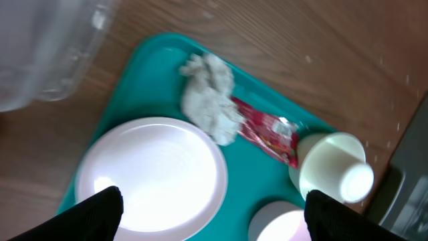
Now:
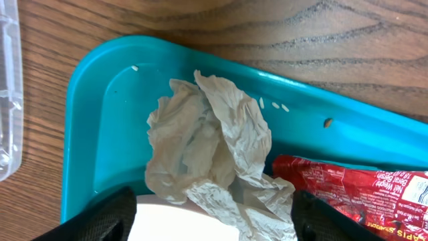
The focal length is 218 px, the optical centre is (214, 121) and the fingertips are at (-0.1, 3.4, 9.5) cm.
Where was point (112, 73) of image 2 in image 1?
[158, 50]
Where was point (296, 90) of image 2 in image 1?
[240, 73]
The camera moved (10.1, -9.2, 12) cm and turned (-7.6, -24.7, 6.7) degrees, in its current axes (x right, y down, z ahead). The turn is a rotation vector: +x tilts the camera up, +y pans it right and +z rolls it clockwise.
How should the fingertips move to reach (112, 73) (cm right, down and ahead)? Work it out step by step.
Same point in image 1: (158, 50)
Lens distortion: small
Without the rotation = (158, 50) rotated by (7.6, 24.7, -6.7) degrees = (243, 20)
Shift in x = 243 - 112 = 131 px
Pixels from centre = 243 - 214 = 29 px
Depth = (focal length * move right - pixels from centre * move ahead) / shift = (218 * 10.1 - 29 * 12) / 131 = (2201.8 - 348) / 131 = 1853.8 / 131 = 14.2 cm
Right of the camera = (x - centre x) * depth / focal length = (112 - 214) * 14.2 / 218 = -6.6 cm
Down from the camera = (y - centre y) * depth / focal length = (73 - 121) * 14.2 / 218 = -3.1 cm
Offset = (right, down, depth) - fingertips = (-6.6, -3.1, 14.2) - (-0.1, 3.4, 9.5) = (-6.5, -6.5, 4.7) cm
Between the fingers? no
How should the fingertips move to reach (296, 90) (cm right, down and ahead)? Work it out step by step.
Same point in image 1: (240, 73)
Lens distortion: small
Without the rotation = (240, 73) rotated by (7.6, 24.7, -6.7) degrees = (342, 21)
Shift in y = 21 - 90 = -69 px
Pixels from centre = 21 - 121 = -100 px
Depth = (focal length * move down - pixels from centre * move ahead) / shift = (218 * (-9.2) - (-100) * 12) / (-69) = (-2005.6 - (-1200)) / (-69) = -805.6 / (-69) = 11.7 cm
Right of the camera = (x - centre x) * depth / focal length = (296 - 214) * 11.7 / 218 = 4.4 cm
Down from the camera = (y - centre y) * depth / focal length = (90 - 121) * 11.7 / 218 = -1.7 cm
Offset = (right, down, depth) - fingertips = (4.4, -1.7, 11.7) - (-0.1, 3.4, 9.5) = (4.5, -5.1, 2.2) cm
Between the fingers? no
